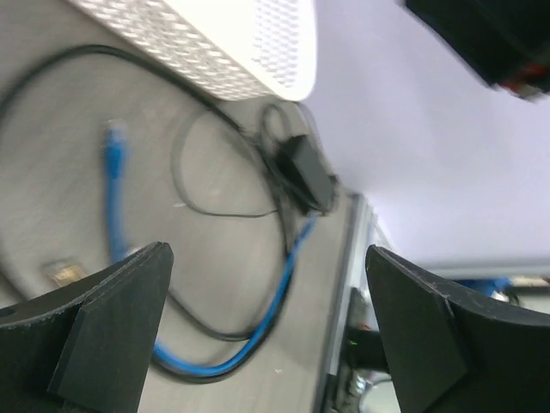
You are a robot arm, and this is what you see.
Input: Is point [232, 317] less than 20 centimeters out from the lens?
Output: no
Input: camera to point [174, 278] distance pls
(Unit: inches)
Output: The depth is 11.5 inches.
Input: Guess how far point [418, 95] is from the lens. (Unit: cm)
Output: Point [418, 95] sits about 51.0 centimeters away.
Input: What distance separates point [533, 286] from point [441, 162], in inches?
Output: About 145.0 inches, straight-line.
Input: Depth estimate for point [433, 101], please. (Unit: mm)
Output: Approximately 512 millimeters.
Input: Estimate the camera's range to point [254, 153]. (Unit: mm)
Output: 414 millimeters.
